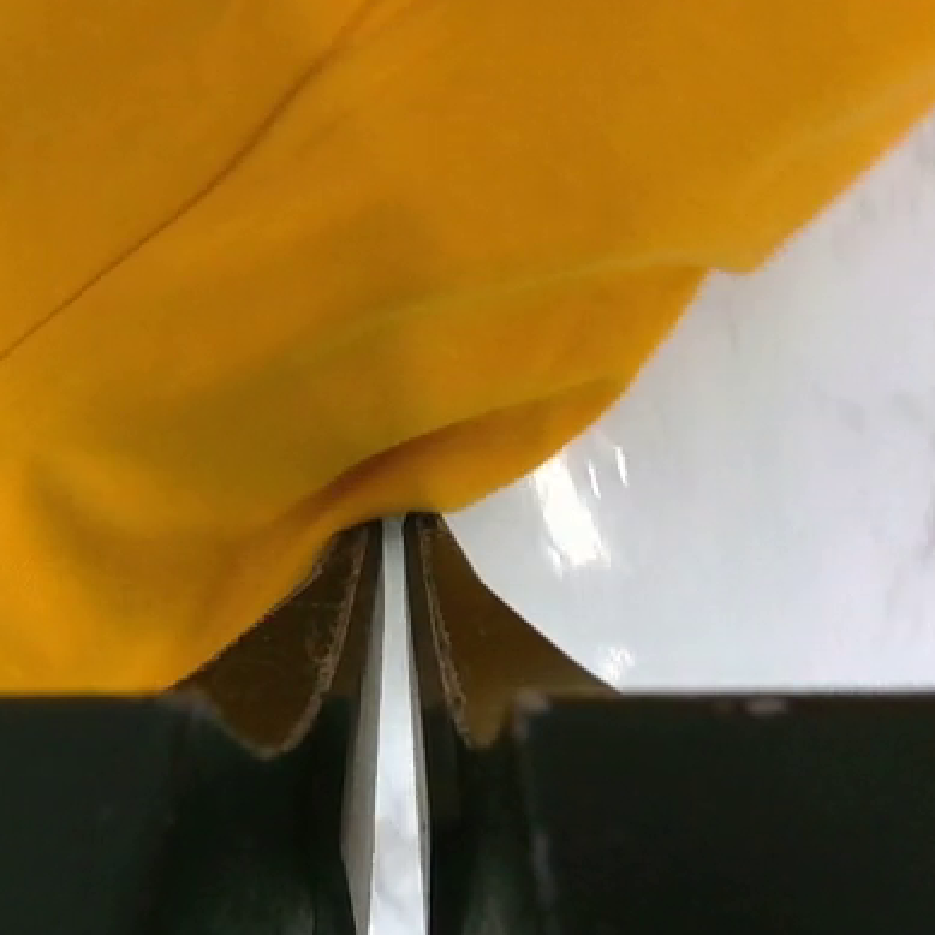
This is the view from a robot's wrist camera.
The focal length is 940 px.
[request] how far the yellow shirt located at 123,176 from gripper fingers
Give it in inches.
[reply] 2.6 inches
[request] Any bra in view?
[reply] Nope
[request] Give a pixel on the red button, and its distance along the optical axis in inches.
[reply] Not in view
